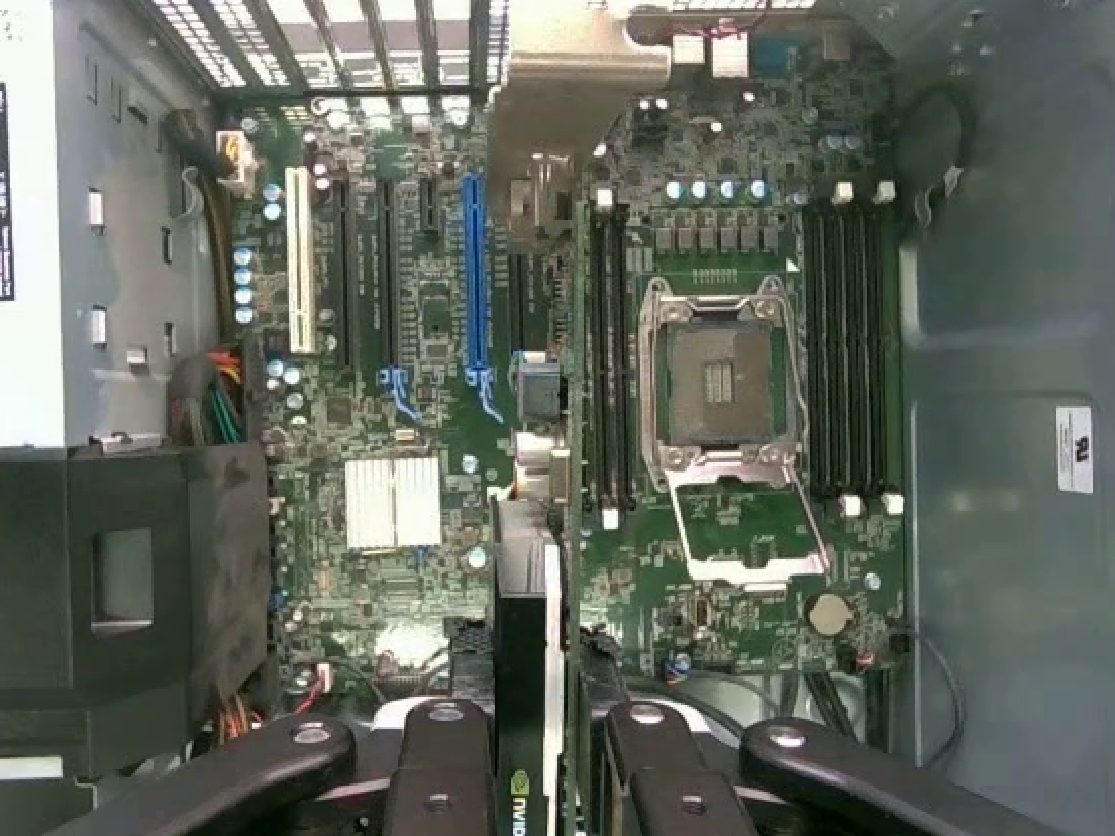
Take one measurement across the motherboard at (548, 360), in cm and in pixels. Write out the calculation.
Actual size ≈ 31.0 cm
Edges: (251, 371), (895, 349)
Apparent size = √((895 - 251)² + (371 - 349)²) = 644 px
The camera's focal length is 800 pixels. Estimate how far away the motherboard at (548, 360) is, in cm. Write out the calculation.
Depth = focal length · actual size / apparent size = 800 · 31.0 / 644 = 38.5 cm
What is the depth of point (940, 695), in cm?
36.4
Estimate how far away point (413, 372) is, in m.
0.381
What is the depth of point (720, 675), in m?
0.353
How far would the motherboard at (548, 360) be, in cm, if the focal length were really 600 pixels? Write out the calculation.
Depth = focal length · actual size / apparent size = 600 · 31.0 / 644 = 28.9 cm
